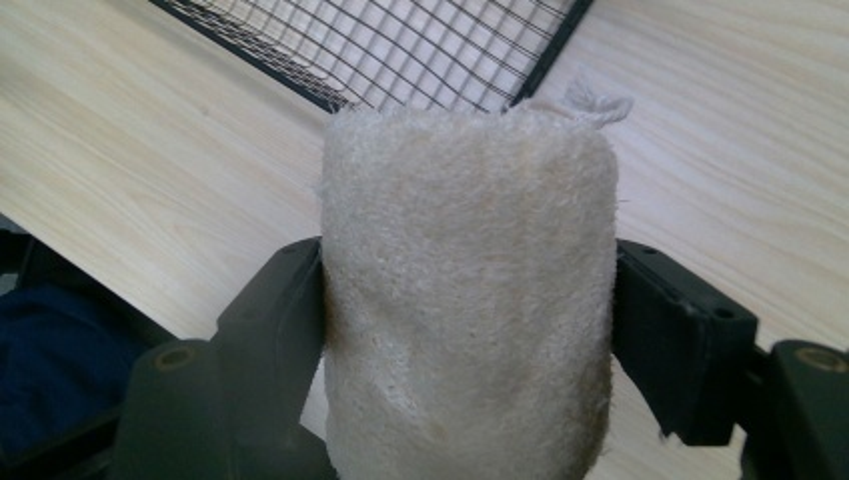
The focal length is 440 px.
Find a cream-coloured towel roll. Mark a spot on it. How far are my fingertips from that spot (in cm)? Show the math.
Where the fingertips would meet: pixel (458, 265), depth ≈ 11.2 cm
Cream-coloured towel roll: pixel (465, 301), depth ≈ 7.4 cm
Forward = object depth - fingertip depth = 7.4 - 11.2 = -3.8 cm
Right of the fingertips ≈ -0.2 cm
Down from the fingertips ≈ 0.4 cm
Distance = √(forward² + right² + down²) = √((-3.8)² + (-0.2)² + 0.4²) = 3.8 cm
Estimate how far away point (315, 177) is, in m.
0.276
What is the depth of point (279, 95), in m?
0.275
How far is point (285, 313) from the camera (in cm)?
7.2
